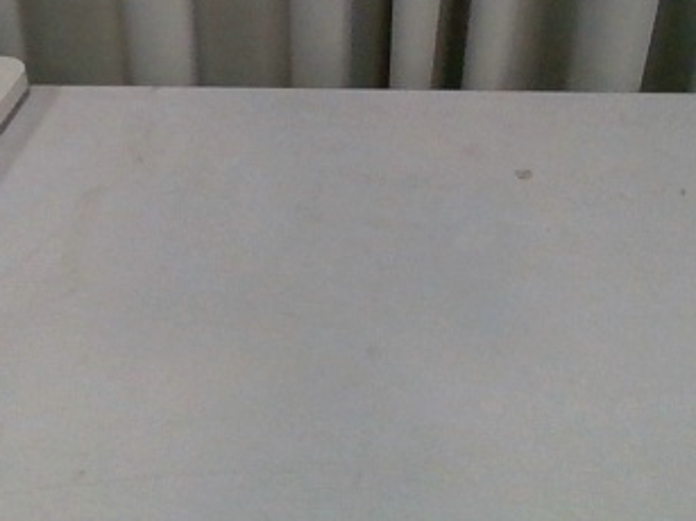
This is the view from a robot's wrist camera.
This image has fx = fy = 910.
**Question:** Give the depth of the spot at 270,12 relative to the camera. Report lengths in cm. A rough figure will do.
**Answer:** 58

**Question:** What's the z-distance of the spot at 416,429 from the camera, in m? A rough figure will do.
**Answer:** 0.34

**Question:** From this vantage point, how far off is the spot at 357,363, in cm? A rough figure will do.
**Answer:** 36

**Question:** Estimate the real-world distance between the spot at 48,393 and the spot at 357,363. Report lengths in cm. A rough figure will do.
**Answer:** 12

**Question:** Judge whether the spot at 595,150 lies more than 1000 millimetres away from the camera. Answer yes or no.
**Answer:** No

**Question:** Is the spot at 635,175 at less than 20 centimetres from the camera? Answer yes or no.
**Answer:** No

